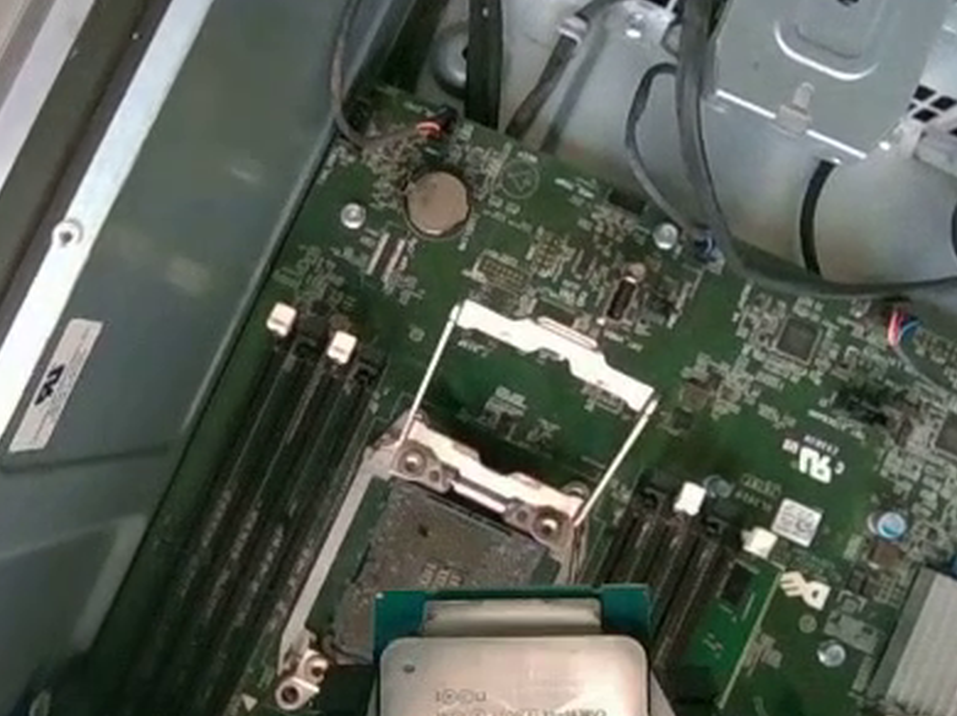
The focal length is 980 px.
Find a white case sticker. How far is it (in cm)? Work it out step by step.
Position in the image: (38, 437)
Edge pixels: (22, 452), (87, 320)
Apparent size = sqrt((87 - 22)^2 + (452 - 320)^2) = 147 px
True size ≈ 3.1 cm
Depth = focal length * true size / apparent size = 980 * 3.1 / 147 = 20.7 cm
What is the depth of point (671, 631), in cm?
29.9
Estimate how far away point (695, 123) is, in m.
0.253
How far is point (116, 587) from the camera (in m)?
0.308
